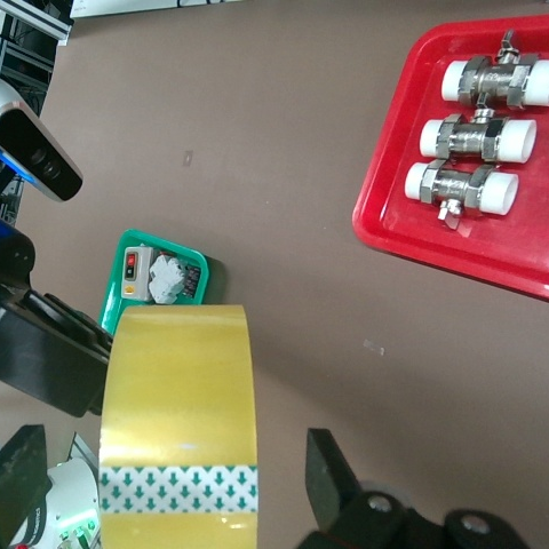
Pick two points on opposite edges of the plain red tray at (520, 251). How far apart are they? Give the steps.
True size ≈ 27.9 cm
Opposite edges: (463, 23), (463, 273)
Size in pixels = 273 − 23 = 250 px
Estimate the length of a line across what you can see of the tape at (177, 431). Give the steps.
True size ≈ 5.8 cm
Opposite edges: (102, 427), (254, 427)
Size in pixels = 254 − 102 = 152 px
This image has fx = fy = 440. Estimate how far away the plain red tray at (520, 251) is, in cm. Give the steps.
Depth = focal length × true size / size in pixels = 440 × 27.9 / 250 = 49.1 cm
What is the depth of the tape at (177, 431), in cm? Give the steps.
Depth = focal length × true size / size in pixels = 440 × 5.8 / 152 = 16.8 cm
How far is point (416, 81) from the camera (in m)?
0.529
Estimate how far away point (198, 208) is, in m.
0.800
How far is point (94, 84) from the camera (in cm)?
111.8
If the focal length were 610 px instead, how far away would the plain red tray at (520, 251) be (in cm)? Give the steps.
Depth = focal length × true size / size in pixels = 610 × 27.9 / 250 = 68.1 cm
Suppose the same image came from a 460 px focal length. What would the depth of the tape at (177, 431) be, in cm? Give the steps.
Depth = focal length × true size / size in pixels = 460 × 5.8 / 152 = 17.6 cm
